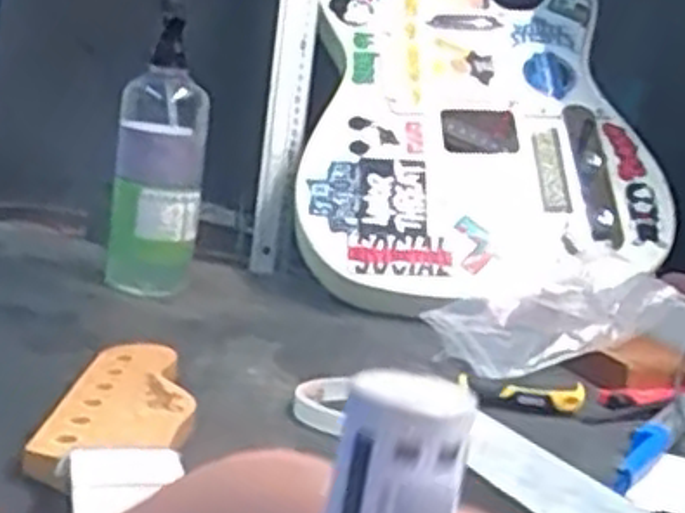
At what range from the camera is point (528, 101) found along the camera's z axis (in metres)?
0.959

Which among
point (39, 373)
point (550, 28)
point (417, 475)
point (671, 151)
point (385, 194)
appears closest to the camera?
point (417, 475)

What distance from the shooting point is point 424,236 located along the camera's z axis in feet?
2.808

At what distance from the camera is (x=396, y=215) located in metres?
0.867

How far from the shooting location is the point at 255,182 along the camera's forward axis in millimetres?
987

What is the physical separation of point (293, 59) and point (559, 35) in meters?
0.266

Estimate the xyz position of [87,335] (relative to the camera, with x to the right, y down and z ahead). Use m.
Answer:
(-0.175, 0.054, 0.723)

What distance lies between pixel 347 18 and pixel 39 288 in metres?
0.391

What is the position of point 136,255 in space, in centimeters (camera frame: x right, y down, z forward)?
(-16.0, -0.1, 81.5)

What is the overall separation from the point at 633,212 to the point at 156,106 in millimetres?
408

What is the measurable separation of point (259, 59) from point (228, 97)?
0.056m

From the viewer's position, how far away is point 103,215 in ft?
3.356

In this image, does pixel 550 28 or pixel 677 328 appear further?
pixel 550 28

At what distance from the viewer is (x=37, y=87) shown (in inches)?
41.71

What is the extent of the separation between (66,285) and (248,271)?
0.193m

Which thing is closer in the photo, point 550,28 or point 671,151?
point 550,28

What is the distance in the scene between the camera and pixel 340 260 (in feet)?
2.740

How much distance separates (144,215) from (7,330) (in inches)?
5.46

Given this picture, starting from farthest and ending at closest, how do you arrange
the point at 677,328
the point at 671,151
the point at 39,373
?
1. the point at 671,151
2. the point at 677,328
3. the point at 39,373

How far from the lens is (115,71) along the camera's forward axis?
1.035 metres

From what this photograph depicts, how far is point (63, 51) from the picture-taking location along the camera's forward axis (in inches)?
41.08

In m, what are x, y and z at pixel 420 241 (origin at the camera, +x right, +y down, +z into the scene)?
(0.065, -0.012, 0.856)
